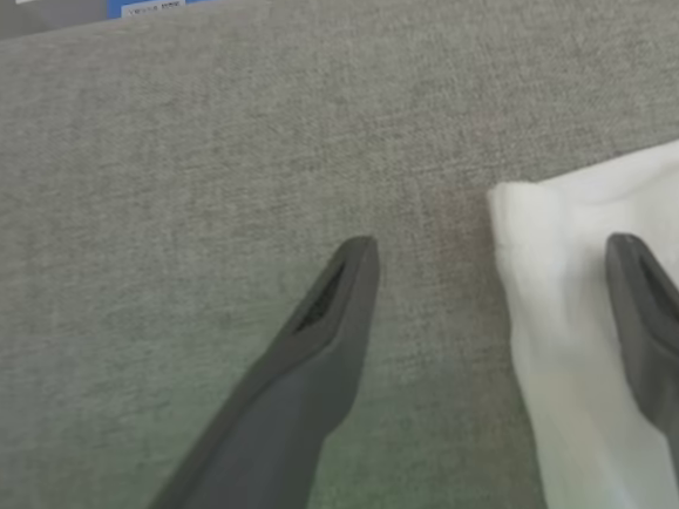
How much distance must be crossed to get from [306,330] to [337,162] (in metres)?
0.047

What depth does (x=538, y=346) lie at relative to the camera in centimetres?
10.3

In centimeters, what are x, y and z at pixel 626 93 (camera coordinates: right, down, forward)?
(6.2, -3.6, 11.5)

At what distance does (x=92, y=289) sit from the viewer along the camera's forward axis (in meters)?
0.135

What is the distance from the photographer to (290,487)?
79 millimetres

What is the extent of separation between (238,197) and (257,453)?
66 mm

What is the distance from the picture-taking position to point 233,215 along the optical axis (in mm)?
130

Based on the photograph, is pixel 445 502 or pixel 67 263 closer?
pixel 445 502

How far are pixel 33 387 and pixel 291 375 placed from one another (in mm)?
74

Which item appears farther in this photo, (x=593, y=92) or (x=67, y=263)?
(x=67, y=263)

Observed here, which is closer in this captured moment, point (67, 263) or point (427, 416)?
point (427, 416)

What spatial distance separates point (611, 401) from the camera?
9.6 cm

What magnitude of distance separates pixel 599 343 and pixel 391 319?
0.135 ft

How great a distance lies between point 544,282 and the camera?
10.2 cm

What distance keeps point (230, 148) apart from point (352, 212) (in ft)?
0.103

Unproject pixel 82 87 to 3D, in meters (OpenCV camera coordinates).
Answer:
(-0.059, -0.040, 0.147)

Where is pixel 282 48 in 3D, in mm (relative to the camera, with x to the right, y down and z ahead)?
(-13, -47, 132)

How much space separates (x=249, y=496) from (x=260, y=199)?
0.228ft

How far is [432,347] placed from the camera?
4.50 inches

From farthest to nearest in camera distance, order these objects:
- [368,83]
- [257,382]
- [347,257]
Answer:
1. [368,83]
2. [347,257]
3. [257,382]

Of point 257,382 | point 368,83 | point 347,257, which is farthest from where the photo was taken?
point 368,83

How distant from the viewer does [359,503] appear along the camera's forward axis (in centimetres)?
11.3

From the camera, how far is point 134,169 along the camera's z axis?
138 mm
